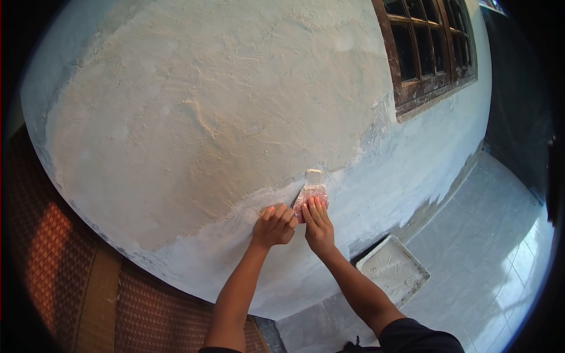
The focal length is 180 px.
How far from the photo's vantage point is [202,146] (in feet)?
0.990

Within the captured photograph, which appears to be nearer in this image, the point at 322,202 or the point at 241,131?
the point at 241,131

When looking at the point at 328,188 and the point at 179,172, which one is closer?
the point at 179,172

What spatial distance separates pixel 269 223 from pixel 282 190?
87 millimetres

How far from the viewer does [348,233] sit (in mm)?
661

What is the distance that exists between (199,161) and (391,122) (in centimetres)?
48.6

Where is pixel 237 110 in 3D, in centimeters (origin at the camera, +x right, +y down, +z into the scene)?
(-7.7, -12.3, 29.1)

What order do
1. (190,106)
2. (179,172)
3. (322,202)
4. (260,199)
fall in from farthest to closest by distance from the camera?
(322,202) → (260,199) → (179,172) → (190,106)

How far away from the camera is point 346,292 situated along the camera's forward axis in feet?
1.165

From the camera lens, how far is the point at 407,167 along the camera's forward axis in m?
0.569

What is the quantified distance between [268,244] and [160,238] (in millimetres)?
290

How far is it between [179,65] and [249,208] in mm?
339

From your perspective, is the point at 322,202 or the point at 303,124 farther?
the point at 322,202

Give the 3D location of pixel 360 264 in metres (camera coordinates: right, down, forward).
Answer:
(0.417, 0.447, 0.824)

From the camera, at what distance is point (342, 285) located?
0.367 m

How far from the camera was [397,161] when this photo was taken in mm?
523

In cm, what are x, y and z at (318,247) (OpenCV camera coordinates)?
(8.9, 16.5, 42.0)

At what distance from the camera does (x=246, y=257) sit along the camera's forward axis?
1.304ft

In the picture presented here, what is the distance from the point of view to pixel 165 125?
0.255 meters

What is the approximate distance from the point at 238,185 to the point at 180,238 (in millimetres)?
224

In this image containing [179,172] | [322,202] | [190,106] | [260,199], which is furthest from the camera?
[322,202]

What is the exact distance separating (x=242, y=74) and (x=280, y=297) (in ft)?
3.316

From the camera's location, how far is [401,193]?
0.661 metres
